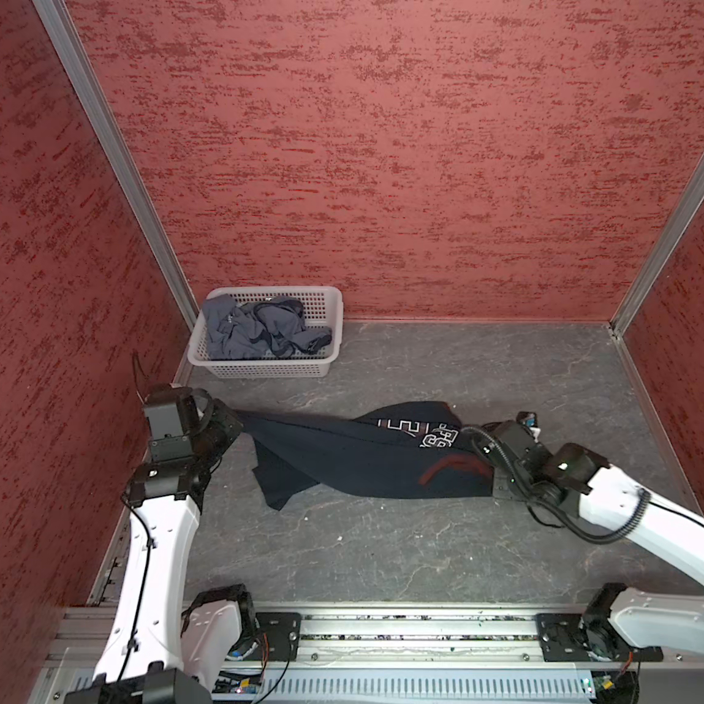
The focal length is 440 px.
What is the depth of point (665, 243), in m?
1.051
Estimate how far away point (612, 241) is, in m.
1.085
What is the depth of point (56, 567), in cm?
75.3
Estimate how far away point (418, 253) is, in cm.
109.8
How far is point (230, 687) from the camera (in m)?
0.726
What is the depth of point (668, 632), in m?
0.561
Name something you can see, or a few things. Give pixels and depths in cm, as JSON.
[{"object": "white slotted cable duct", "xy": [278, 686], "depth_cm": 70.9}, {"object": "aluminium front rail", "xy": [350, 639], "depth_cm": 76.4}, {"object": "grey-blue tank top in basket", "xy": [233, 327], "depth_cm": 110.8}, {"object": "white plastic laundry basket", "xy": [323, 306], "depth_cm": 120.4}]
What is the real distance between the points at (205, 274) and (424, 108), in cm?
67.7
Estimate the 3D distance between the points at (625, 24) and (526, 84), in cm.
17.0
